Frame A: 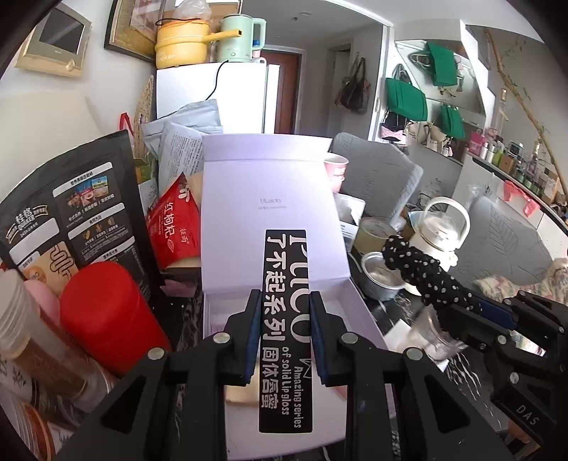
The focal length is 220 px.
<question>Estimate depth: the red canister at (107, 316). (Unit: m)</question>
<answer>0.137 m.</answer>
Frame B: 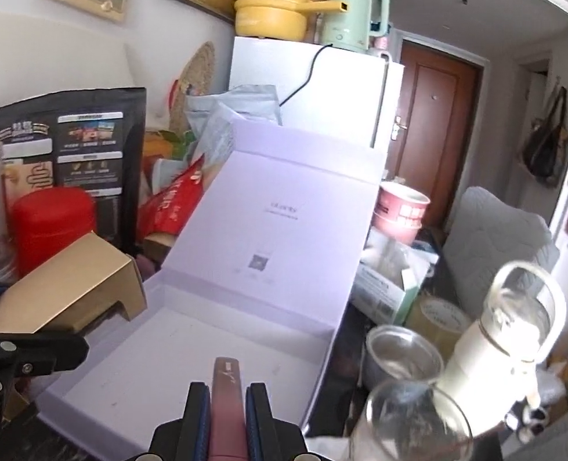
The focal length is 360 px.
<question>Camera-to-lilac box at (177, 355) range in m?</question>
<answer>0.356 m.</answer>
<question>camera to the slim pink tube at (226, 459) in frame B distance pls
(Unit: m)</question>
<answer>0.079 m.</answer>
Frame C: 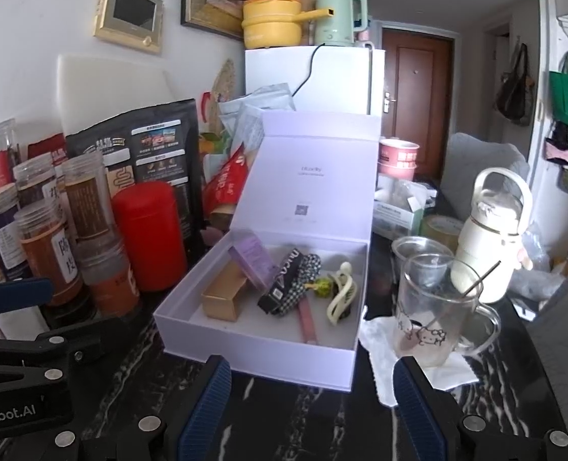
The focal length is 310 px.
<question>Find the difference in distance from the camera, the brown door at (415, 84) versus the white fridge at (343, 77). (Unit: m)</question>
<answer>2.328 m.</answer>
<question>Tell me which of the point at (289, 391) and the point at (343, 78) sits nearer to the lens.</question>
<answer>The point at (289, 391).</answer>
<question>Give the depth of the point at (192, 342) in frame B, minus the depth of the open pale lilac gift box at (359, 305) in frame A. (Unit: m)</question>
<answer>0.082 m.</answer>
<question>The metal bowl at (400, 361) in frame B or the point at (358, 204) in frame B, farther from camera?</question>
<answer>The point at (358, 204) in frame B.</answer>
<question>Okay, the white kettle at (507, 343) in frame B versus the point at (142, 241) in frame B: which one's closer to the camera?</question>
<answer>The white kettle at (507, 343) in frame B.</answer>
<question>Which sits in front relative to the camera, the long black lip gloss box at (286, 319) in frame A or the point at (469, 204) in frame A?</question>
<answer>The long black lip gloss box at (286, 319) in frame A.</answer>
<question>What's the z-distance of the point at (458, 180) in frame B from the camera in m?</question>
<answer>3.533 m.</answer>
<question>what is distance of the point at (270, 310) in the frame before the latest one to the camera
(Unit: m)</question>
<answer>0.386 m.</answer>
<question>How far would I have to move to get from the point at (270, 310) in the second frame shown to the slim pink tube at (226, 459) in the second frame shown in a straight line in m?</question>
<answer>0.308 m.</answer>
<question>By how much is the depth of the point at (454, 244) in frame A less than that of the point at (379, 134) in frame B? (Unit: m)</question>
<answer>0.718 m.</answer>
